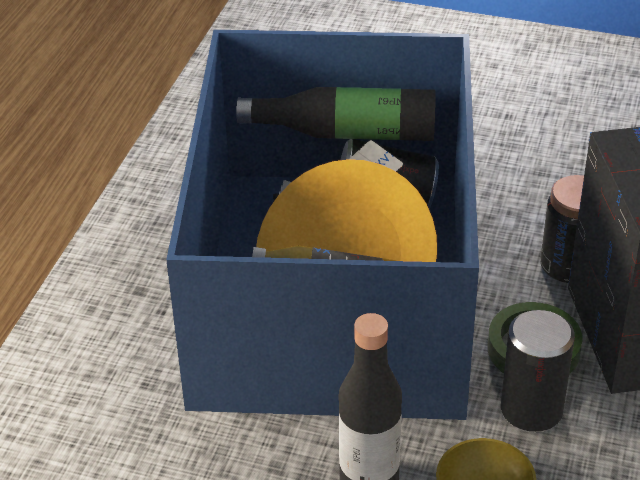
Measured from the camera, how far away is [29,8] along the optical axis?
3.523 metres

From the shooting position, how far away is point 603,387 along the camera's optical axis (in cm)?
149.3

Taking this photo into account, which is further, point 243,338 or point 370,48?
point 370,48

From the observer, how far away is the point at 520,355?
1.379m

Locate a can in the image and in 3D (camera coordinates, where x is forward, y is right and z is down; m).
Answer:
[536, 370], at (1.380, 0.216, 0.130)

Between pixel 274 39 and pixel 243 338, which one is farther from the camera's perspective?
pixel 274 39

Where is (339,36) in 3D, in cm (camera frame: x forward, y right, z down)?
(161.6, 2.3, -23.8)

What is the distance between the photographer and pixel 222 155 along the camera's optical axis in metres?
1.688

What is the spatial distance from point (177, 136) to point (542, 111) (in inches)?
19.35

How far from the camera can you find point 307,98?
1.604 meters

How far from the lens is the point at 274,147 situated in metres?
1.732

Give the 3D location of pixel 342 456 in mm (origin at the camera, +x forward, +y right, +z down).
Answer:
(1349, 22, 211)

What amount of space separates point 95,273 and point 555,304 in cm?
54.1

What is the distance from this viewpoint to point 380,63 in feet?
5.375

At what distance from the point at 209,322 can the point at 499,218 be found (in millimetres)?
472

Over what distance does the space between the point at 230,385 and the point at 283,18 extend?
0.767 m

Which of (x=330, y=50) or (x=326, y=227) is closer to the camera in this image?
(x=326, y=227)

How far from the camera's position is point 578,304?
5.153 feet
